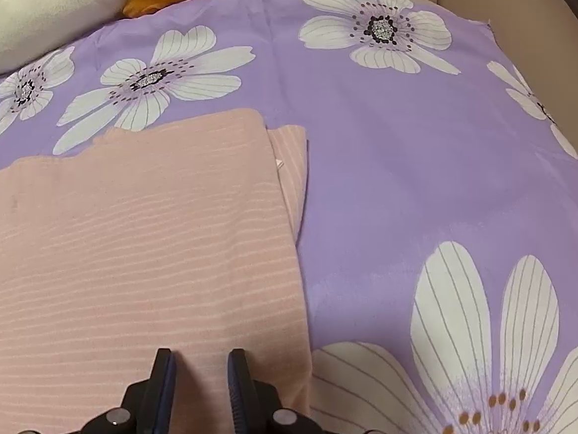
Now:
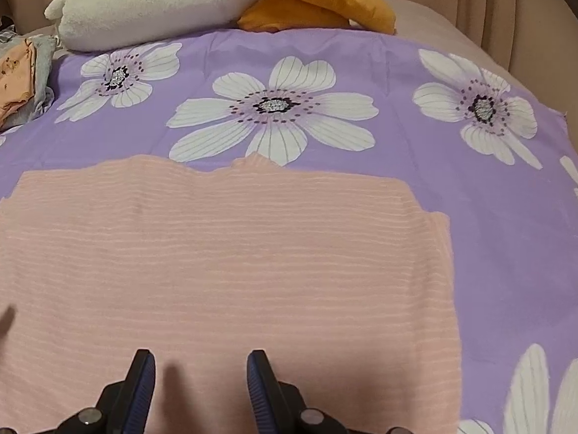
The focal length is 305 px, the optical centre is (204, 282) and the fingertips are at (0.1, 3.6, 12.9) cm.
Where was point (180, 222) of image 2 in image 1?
[45, 205]
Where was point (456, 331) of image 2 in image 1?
[286, 239]
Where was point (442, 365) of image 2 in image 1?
[269, 280]
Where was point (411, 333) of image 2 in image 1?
[227, 251]
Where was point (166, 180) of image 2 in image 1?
[37, 174]
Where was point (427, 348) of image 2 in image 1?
[242, 264]
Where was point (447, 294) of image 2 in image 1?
[279, 203]
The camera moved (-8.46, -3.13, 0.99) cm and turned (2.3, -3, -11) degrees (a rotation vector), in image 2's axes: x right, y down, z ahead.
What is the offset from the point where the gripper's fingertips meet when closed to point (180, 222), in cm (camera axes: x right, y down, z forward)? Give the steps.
Same point in image 1: (45, 205)
Lens distortion: too large to triangulate
Depth ~ 20.1 cm
Right of the camera = (x - centre x) * depth / focal length = (180 - 204) * 20.1 / 305 = -1.6 cm
Down from the camera = (y - centre y) * depth / focal length = (222 - 282) * 20.1 / 305 = -4.0 cm
Offset = (right, down, depth) - fingertips = (-1.6, -4.0, 20.1) - (0.1, 3.6, 12.9) = (-1.7, -7.6, 7.2) cm
Would closing now pinch that exact spot? no
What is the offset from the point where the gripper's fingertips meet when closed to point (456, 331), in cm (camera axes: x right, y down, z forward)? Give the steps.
Same point in image 1: (286, 239)
Lens distortion: too large to triangulate
Depth ~ 11.6 cm
Right of the camera ~ 13.0 cm
Down from the camera ~ 2.6 cm
Offset = (right, down, depth) - fingertips = (13.0, 2.6, 11.6) - (0.1, 3.6, 12.9) = (12.9, -1.0, -1.3) cm
Would closing now pinch that exact spot? no
